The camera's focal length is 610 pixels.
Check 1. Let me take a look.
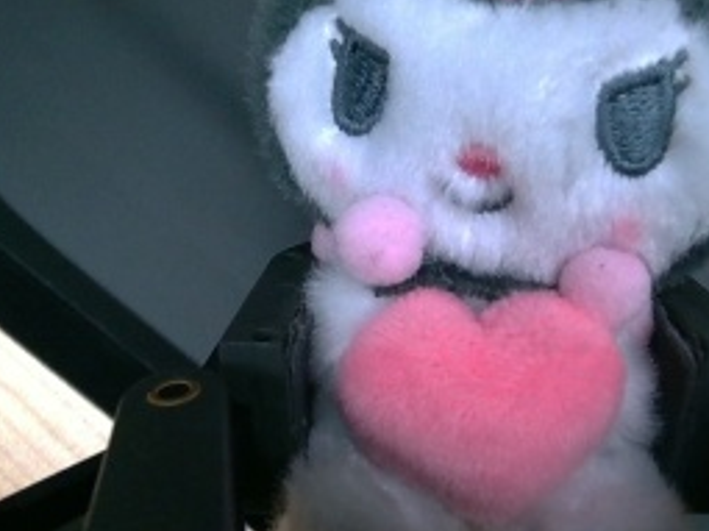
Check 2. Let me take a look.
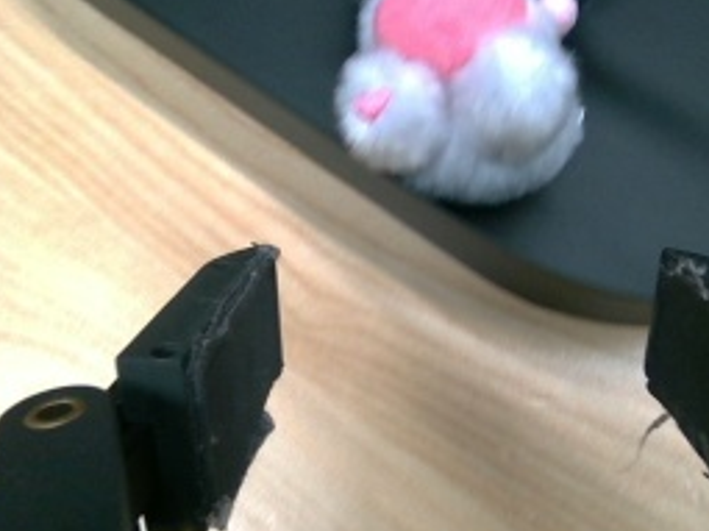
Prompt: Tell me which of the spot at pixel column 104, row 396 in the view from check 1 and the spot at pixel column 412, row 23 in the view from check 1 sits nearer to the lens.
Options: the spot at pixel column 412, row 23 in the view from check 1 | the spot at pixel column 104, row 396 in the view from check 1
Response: the spot at pixel column 412, row 23 in the view from check 1

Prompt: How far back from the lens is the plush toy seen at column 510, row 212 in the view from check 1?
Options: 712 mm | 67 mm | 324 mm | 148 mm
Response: 67 mm

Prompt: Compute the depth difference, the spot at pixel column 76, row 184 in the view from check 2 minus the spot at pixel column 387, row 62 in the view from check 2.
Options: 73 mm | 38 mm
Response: 38 mm

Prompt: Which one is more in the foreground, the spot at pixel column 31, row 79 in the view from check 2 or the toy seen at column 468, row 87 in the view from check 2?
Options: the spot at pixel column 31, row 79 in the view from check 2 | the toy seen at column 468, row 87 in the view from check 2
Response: the toy seen at column 468, row 87 in the view from check 2

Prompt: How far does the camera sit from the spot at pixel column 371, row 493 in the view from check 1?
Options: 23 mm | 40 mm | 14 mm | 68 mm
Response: 68 mm

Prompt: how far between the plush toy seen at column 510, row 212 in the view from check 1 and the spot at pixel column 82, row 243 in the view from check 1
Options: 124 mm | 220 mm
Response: 124 mm

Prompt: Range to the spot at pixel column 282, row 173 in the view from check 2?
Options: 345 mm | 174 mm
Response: 174 mm

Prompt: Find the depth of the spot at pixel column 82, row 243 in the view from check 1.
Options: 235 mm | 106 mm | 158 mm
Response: 158 mm

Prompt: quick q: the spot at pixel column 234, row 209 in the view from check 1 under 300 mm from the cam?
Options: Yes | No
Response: Yes

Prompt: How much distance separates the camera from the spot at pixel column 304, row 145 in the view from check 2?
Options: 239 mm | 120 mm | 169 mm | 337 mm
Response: 169 mm

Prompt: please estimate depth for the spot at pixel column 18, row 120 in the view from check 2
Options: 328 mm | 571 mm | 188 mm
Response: 188 mm

